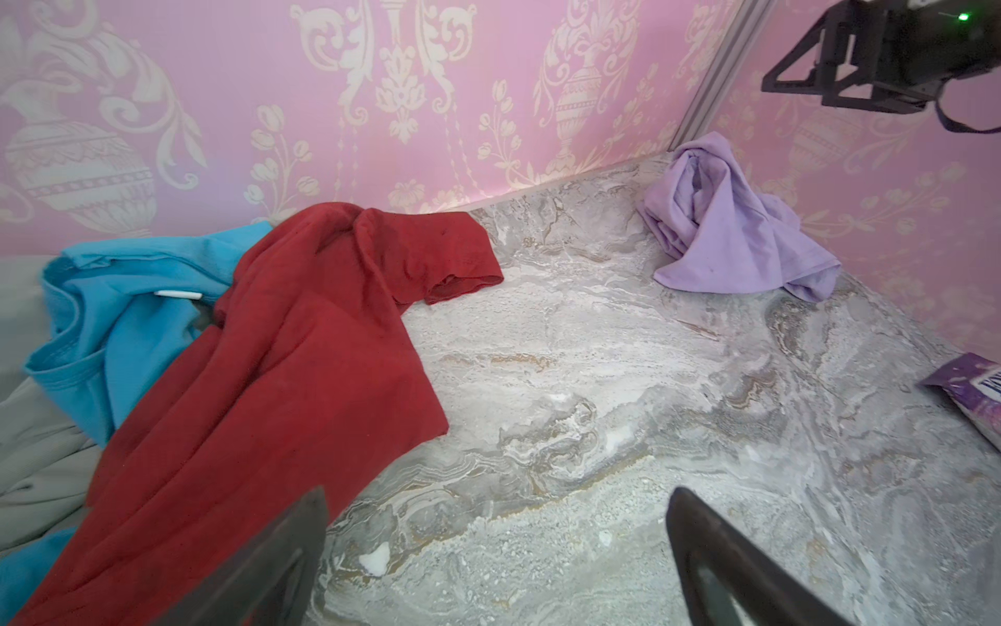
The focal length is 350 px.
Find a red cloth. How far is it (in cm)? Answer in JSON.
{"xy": [297, 398], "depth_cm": 23.9}
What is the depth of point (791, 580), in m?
0.064
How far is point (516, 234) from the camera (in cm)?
49.6
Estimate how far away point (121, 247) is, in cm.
25.7
